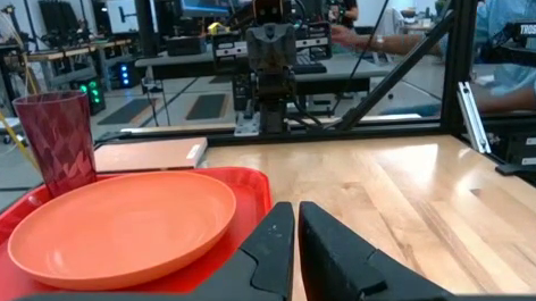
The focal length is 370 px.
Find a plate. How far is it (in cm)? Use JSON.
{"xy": [114, 235], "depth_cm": 45.6}
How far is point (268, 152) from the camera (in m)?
0.72
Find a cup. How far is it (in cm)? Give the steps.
Pixel: (52, 113)
Edge pixels: (47, 93), (83, 185)
Apparent span = √((83 - 47)² + (185 - 93)²) = 99 px
Real span ≈ 13.5 cm
Depth = focal length · real span / apparent span = 370 · 13.5 / 99 = 50.5 cm
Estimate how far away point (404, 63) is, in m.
0.72
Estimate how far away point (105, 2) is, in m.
5.18
